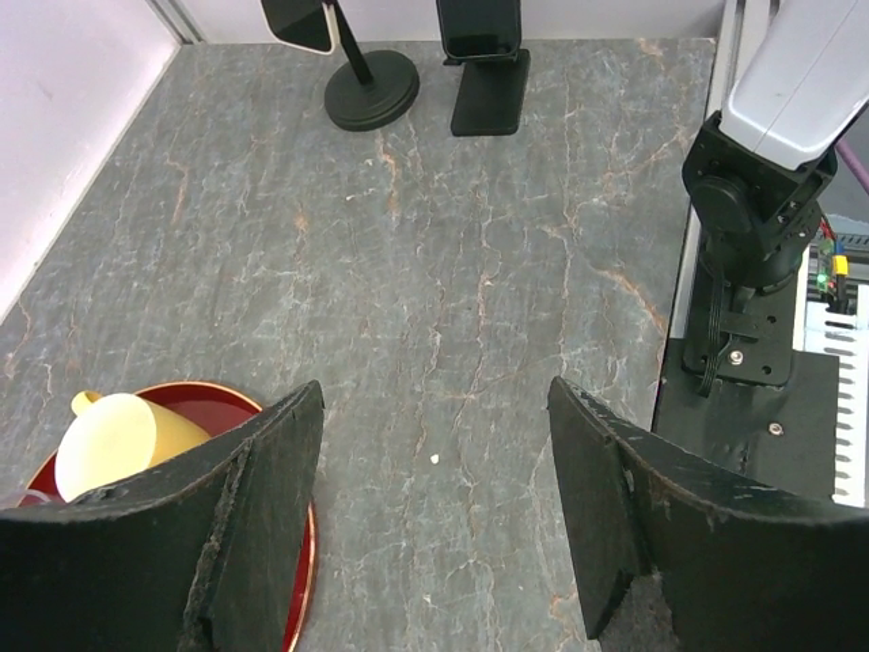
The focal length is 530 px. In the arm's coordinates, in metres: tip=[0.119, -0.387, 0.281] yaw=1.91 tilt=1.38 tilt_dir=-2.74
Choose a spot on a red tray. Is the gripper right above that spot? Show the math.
Red tray: at (219, 408)
Going straight down, the gripper lands at: (541, 524)
Offset right in the image ≈ -0.276 m
Offset up in the image ≈ 0.107 m
Image right, in the arm's axes = (cos(yaw), sin(yaw)) = (cos(1.91), sin(1.91)) = (-0.333, 0.943)
Image up, in the arm's axes = (-sin(yaw), cos(yaw)) = (-0.943, -0.333)
Move = offset right × image right + offset up × image up = -0.276 × (-0.333, 0.943) + 0.107 × (-0.943, -0.333) = (-0.009, -0.296) m
Target = tip + move = (0.119, -0.387) + (-0.009, -0.296) = (0.110, -0.683) m
Length of the move = √((-0.009)² + (-0.296)²) = 0.296 m
Lined up (within 0.02 m)? 0.296 ≥ 0.02, so no
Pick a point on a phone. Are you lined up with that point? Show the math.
Phone: at (481, 30)
Going straight down, the gripper lands at: (541, 524)
Offset right in the image ≈ -0.008 m
Offset up in the image ≈ 0.417 m
Image right, in the arm's axes = (cos(yaw), sin(yaw)) = (cos(1.91), sin(1.91)) = (-0.333, 0.943)
Image up, in the arm's axes = (-sin(yaw), cos(yaw)) = (-0.943, -0.333)
Move = offset right × image right + offset up × image up = -0.008 × (-0.333, 0.943) + 0.417 × (-0.943, -0.333) = (-0.391, -0.146) m
Target = tip + move = (0.119, -0.387) + (-0.391, -0.146) = (-0.272, -0.533) m
Length of the move = √((-0.391)² + (-0.146)²) = 0.417 m
Lined up (within 0.02 m)? 0.417 ≥ 0.02, so no
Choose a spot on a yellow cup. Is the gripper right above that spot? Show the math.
Yellow cup: at (122, 435)
Going straight down, the gripper lands at: (541, 524)
Offset right in the image ≈ -0.275 m
Offset up in the image ≈ 0.054 m
Image right, in the arm's axes = (cos(yaw), sin(yaw)) = (cos(1.91), sin(1.91)) = (-0.333, 0.943)
Image up, in the arm's axes = (-sin(yaw), cos(yaw)) = (-0.943, -0.333)
Move = offset right × image right + offset up × image up = -0.275 × (-0.333, 0.943) + 0.054 × (-0.943, -0.333) = (0.041, -0.277) m
Target = tip + move = (0.119, -0.387) + (0.041, -0.277) = (0.160, -0.664) m
Length of the move = √(0.041² + (-0.277)²) = 0.280 m
Lined up (within 0.02 m)? 0.280 ≥ 0.02, so no
